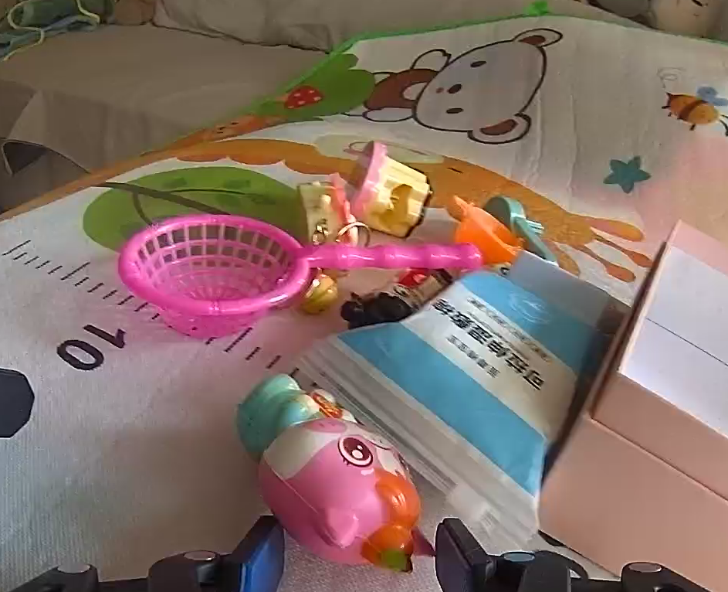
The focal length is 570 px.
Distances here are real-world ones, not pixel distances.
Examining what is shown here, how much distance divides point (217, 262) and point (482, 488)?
16.3 centimetres

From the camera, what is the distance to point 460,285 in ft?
0.707

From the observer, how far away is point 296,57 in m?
1.223

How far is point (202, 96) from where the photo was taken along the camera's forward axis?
2.803 ft

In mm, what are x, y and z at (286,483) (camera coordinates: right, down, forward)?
(-17, 40, 117)

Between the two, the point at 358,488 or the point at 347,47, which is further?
the point at 347,47

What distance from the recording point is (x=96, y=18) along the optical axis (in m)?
1.345

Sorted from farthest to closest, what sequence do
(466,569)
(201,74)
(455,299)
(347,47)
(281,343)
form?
(201,74) > (347,47) > (281,343) > (455,299) > (466,569)

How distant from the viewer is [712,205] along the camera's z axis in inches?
17.51

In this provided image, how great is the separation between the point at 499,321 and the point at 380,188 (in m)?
0.141

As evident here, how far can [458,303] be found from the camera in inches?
8.06

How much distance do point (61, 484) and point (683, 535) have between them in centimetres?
20.4

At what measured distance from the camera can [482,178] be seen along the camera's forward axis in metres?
0.508

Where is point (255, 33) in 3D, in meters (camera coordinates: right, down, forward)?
(-0.276, -0.699, 1.392)

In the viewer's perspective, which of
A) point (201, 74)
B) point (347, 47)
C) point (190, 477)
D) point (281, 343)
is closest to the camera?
point (190, 477)

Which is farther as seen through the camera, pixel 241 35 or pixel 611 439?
pixel 241 35

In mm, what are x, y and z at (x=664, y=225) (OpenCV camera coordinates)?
(266, -72, 464)

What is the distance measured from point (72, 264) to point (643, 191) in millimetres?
472

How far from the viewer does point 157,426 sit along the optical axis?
7.61 inches

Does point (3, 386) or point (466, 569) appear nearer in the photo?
point (466, 569)

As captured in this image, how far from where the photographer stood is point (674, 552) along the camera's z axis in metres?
0.156

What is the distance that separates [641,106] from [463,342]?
0.470m

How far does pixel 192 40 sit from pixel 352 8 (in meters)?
0.402
